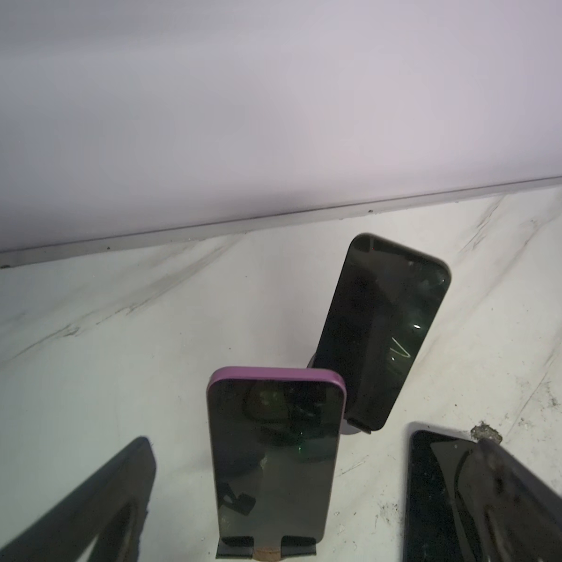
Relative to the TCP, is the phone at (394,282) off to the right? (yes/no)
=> Yes.
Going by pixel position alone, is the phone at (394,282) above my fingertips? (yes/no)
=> Yes.
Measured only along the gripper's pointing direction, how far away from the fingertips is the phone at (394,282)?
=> Estimated 0.133 m.
